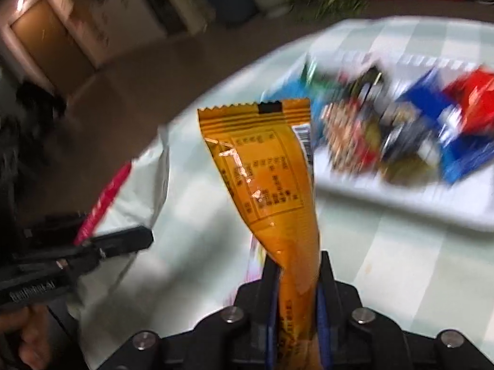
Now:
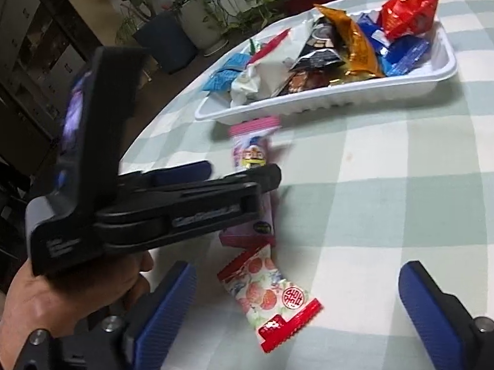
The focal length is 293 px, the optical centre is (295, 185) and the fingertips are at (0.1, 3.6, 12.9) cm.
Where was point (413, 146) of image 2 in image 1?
[434, 287]
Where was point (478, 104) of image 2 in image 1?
out of view
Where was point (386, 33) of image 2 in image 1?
[457, 118]
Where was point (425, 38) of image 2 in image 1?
out of view
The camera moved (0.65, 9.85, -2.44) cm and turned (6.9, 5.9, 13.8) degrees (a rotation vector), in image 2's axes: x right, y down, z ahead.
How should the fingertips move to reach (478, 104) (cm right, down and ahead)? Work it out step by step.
Same point in image 1: out of view, so can't triangulate
Depth ≈ 20.1 cm
Right of the camera ≈ 15.2 cm
Down from the camera ≈ -6.8 cm
Offset = (right, down, depth) − fingertips = (15.2, -6.8, 20.1) − (0.1, 3.6, 12.9) = (15.1, -10.4, 7.2) cm
Between the fingers? no
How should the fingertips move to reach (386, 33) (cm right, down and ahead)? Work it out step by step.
Same point in image 1: (457, 118)
Lens distortion: too large to triangulate
Depth ≈ 25.4 cm
Right of the camera ≈ 9.1 cm
Down from the camera ≈ -15.3 cm
Offset = (right, down, depth) − fingertips = (9.1, -15.3, 25.4) − (0.1, 3.6, 12.9) = (9.0, -18.9, 12.5) cm
Between the fingers? no
